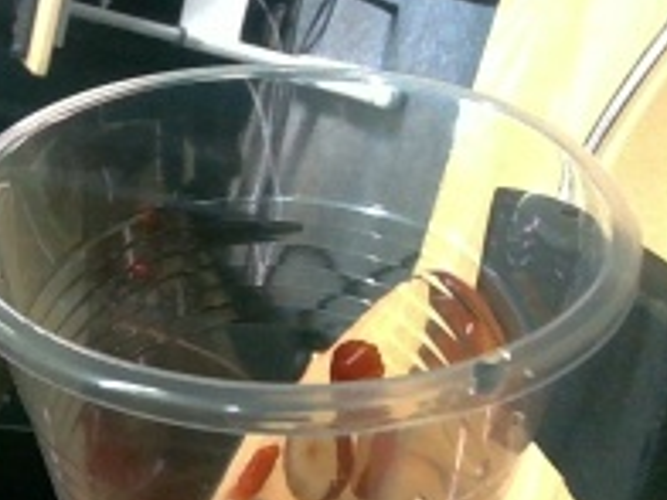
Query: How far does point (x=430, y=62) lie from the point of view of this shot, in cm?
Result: The range from the camera to point (x=430, y=62) is 150.7 cm.
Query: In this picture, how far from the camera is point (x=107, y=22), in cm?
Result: Point (x=107, y=22) lies at roughly 157.2 cm from the camera.
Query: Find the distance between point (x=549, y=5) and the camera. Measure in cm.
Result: Seen from the camera, point (x=549, y=5) lies at a depth of 39.4 cm.
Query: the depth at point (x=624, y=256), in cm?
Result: Seen from the camera, point (x=624, y=256) lies at a depth of 8.2 cm.
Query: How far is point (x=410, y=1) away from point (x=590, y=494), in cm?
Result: The vector from point (x=410, y=1) to point (x=590, y=494) has a length of 160.5 cm.
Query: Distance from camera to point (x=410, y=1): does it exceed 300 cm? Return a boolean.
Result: false
